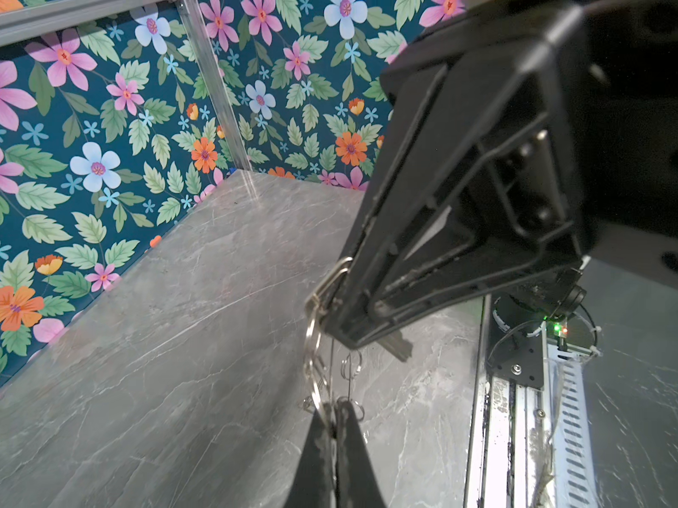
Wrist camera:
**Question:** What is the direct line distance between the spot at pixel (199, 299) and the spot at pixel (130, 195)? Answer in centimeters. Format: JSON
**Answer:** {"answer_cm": 29.1}

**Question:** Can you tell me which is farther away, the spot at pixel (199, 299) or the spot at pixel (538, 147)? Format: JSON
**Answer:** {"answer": "spot at pixel (199, 299)"}

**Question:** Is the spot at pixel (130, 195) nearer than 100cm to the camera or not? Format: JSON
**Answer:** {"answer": true}

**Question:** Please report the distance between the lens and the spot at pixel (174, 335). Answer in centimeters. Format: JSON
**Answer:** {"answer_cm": 50.1}

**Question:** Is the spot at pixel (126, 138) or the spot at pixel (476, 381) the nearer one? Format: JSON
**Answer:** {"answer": "spot at pixel (476, 381)"}

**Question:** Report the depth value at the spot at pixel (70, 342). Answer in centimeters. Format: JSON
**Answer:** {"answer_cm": 51.1}

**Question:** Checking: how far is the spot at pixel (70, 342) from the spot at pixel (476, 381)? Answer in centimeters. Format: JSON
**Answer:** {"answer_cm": 69.4}

